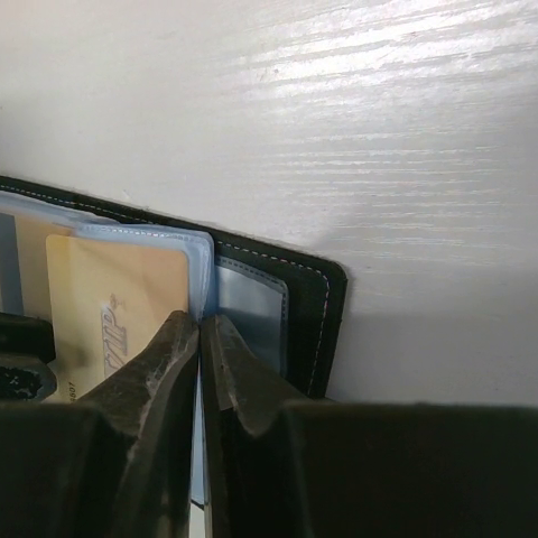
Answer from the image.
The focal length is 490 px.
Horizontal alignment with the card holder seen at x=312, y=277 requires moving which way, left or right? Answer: Right.
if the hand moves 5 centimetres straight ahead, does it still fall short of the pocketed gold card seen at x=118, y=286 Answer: no
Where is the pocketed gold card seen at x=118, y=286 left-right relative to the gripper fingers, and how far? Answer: That's 2.8 centimetres left.
